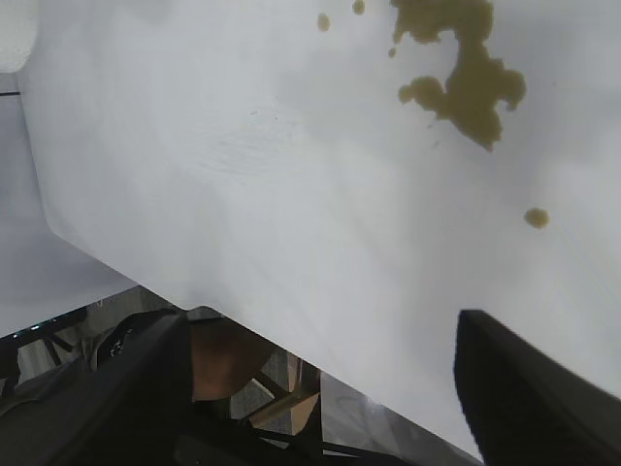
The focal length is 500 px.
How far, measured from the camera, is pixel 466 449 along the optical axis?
0.33 meters

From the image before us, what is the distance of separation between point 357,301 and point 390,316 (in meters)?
0.03

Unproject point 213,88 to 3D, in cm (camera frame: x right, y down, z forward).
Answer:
(-8.5, -11.3, 42.4)

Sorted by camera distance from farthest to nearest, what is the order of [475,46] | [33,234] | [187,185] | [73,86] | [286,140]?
1. [33,234]
2. [73,86]
3. [187,185]
4. [286,140]
5. [475,46]

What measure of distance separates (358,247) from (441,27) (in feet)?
0.50

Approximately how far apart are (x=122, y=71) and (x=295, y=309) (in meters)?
0.31

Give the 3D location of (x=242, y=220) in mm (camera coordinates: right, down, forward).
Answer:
(-63, -1, 436)

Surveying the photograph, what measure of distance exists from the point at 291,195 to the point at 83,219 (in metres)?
0.41

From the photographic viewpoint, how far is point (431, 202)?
0.31 meters

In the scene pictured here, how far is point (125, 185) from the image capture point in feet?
1.87

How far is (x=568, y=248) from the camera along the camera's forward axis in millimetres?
262

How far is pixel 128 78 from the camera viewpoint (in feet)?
1.67

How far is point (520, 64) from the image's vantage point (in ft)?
0.83

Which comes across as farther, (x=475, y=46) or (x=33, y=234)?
(x=33, y=234)

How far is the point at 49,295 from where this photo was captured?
0.91 m

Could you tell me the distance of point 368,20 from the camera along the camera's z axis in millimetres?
311

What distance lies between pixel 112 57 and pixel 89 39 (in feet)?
0.16

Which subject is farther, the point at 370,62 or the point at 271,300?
the point at 271,300

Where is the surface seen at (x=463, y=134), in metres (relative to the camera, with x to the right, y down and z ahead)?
(0.086, -0.050, 0.285)

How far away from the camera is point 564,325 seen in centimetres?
27.3

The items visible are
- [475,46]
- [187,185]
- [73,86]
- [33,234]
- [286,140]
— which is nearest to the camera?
[475,46]

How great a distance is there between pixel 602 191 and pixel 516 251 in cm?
5.5

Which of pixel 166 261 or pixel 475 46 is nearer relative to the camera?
pixel 475 46
